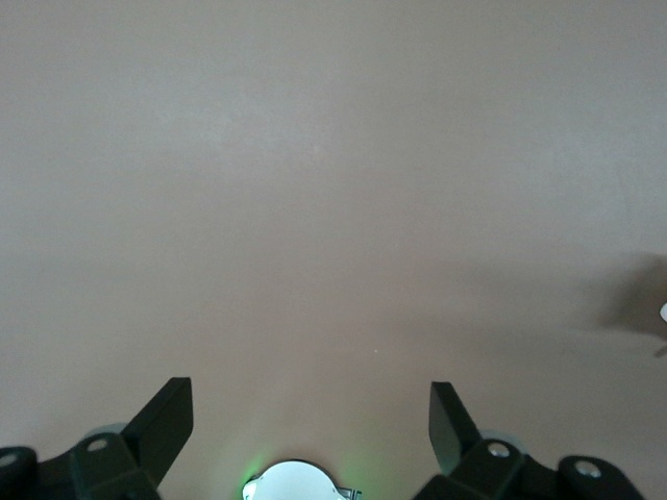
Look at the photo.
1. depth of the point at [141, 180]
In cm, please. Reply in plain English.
The distance between the lens and the point at [141, 180] is 62.4 centimetres.
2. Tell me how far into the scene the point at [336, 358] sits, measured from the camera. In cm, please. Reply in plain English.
The distance from the camera to the point at [336, 358] comes out to 64.1 centimetres.
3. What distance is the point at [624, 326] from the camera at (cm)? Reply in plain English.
Looking through the camera, the point at [624, 326] is about 58.7 centimetres away.
